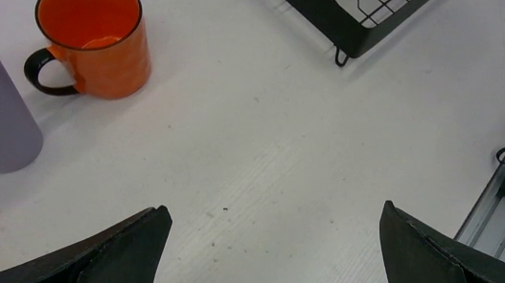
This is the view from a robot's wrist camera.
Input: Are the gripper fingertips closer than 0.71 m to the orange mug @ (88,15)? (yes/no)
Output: Yes.
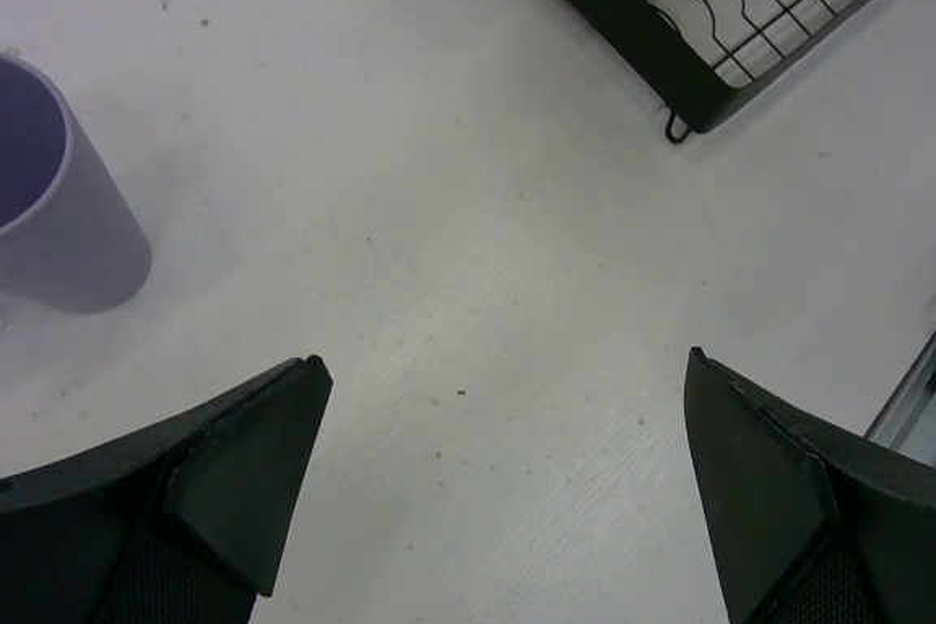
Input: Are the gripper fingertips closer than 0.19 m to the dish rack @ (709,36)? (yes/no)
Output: No.
